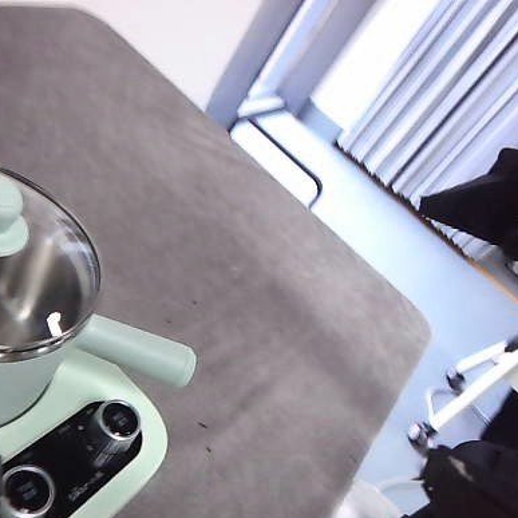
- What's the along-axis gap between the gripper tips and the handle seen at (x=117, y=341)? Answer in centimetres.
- 27.7 centimetres.
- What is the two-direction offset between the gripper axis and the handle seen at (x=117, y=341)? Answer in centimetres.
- The gripper should go 6.8 centimetres to the left and 8.6 centimetres down.
